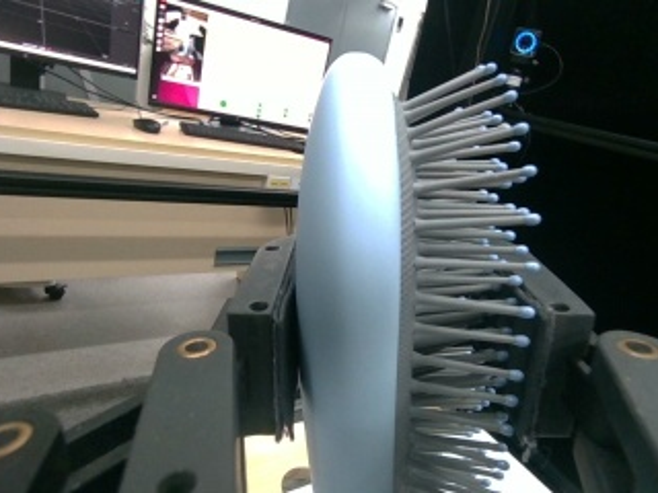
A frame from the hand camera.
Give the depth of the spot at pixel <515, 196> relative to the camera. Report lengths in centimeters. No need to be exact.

139cm

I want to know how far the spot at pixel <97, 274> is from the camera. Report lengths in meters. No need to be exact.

1.32m

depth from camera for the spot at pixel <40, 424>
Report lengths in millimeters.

60mm

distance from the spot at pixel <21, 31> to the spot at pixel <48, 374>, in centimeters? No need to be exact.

101cm

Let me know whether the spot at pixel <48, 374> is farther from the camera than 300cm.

no

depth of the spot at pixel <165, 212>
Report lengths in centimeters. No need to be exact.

133cm

